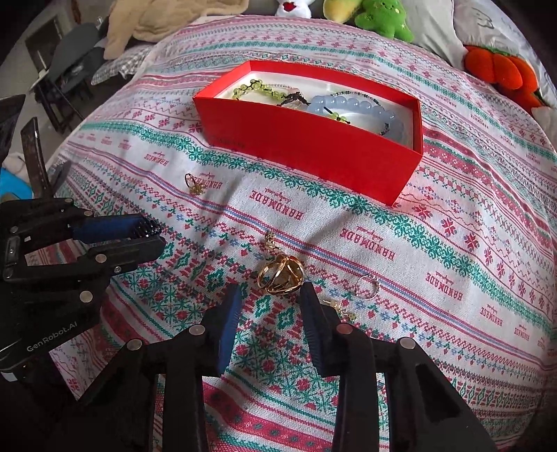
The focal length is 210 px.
> Range to the point at column 147, row 349?
6.4 centimeters
> Say whether the point at column 429, row 256 sits closer to the lens than the point at column 134, row 201 does.
yes
> From this vantage point, how far off is the point at column 286, row 299?
13.3 centimeters
> Verify: the point at column 240, row 337 has smaller depth from the camera than the point at column 313, row 168.
yes
> Estimate the camera's range to the small gold dice charm near column 269, row 239.
14.9 centimeters
